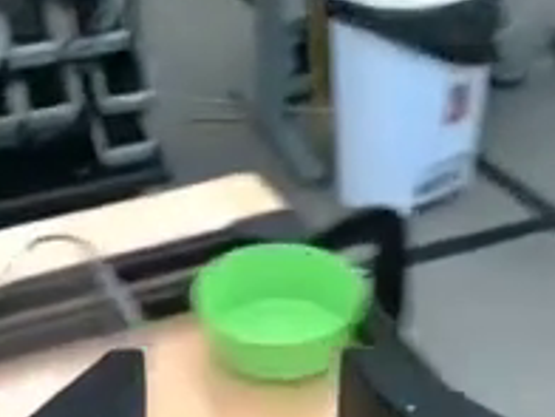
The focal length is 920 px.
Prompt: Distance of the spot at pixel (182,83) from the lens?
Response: 3.14 metres.

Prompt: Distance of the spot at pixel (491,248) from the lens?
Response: 2.35 metres.

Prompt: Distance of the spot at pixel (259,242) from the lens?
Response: 0.76 metres.

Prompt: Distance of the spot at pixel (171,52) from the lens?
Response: 3.41 metres.

